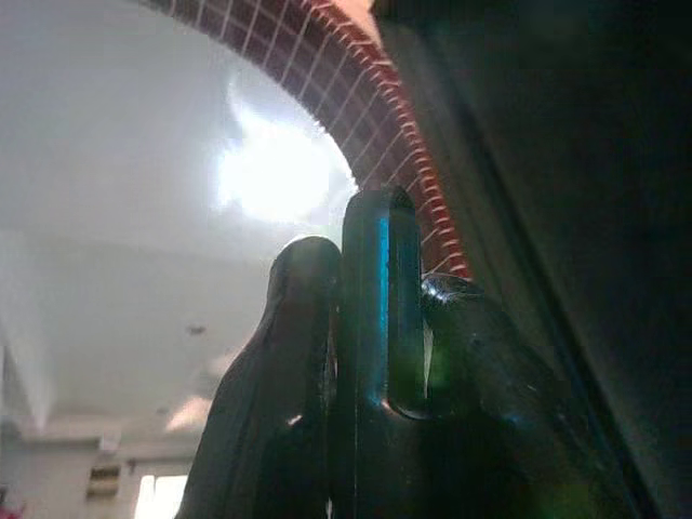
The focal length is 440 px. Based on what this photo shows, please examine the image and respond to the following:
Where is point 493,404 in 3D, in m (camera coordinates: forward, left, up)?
(0.060, -0.020, -0.020)

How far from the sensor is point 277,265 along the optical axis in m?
0.089

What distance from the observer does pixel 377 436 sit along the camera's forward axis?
0.216 feet

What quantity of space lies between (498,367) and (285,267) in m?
0.043

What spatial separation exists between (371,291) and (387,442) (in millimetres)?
29

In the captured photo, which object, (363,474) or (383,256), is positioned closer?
(363,474)

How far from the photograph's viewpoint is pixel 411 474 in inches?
2.43

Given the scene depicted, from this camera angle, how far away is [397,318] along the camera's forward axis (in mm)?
82

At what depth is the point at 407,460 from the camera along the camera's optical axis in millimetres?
63

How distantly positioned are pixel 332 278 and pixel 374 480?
0.038 metres

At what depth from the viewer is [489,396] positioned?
0.061 meters

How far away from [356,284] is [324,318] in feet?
0.045

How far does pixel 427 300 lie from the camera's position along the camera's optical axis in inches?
3.37

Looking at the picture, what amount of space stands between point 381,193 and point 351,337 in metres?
0.037

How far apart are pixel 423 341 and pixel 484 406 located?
0.021 metres

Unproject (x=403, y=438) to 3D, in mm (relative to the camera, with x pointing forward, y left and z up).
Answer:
(65, -8, -26)

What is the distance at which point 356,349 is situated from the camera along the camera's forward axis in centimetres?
7.8

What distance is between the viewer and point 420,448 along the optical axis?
0.064 m

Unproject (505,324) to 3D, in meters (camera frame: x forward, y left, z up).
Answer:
(0.073, -0.026, -0.011)
